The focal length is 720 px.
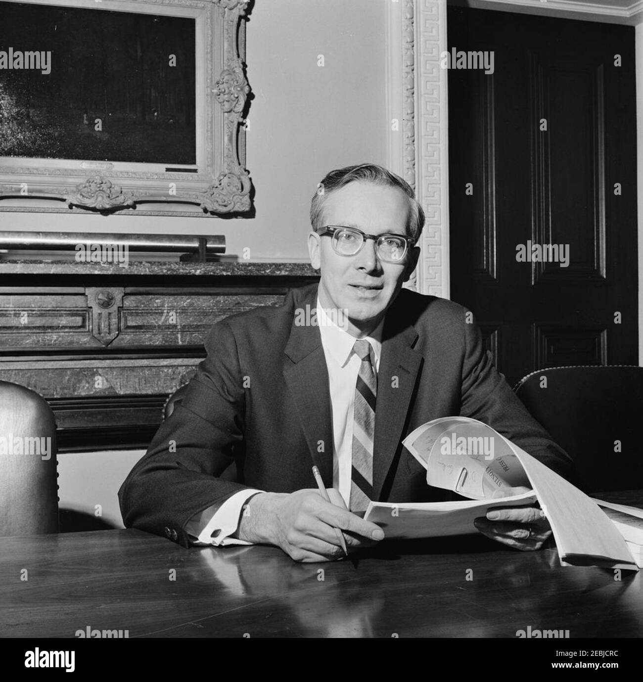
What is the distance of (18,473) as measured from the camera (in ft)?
4.59

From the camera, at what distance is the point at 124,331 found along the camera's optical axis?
8.46 feet

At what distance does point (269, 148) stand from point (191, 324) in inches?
44.4

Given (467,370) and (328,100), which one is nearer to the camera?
(467,370)

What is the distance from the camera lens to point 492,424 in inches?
65.5

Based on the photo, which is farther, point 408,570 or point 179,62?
point 179,62

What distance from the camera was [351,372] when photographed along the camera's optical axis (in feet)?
5.70

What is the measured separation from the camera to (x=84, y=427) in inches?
99.6

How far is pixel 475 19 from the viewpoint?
3.88m

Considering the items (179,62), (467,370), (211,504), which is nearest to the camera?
(211,504)

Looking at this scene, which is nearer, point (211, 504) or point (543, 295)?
point (211, 504)

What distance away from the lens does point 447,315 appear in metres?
1.85

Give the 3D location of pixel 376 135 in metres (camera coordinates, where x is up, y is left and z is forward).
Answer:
(0.99, -0.27, 3.49)

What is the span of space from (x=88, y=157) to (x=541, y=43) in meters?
2.54

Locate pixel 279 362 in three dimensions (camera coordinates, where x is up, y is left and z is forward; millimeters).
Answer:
(-50, 98, 1693)

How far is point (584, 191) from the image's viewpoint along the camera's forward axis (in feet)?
13.3

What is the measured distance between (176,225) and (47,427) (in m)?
1.91

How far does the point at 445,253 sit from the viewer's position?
347 centimetres

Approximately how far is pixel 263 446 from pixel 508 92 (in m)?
2.99

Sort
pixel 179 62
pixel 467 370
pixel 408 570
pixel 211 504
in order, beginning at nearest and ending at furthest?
pixel 408 570, pixel 211 504, pixel 467 370, pixel 179 62

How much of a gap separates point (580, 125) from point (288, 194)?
5.97ft

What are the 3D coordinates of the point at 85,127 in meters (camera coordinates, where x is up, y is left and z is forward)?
(0.92, 1.01, 3.10)
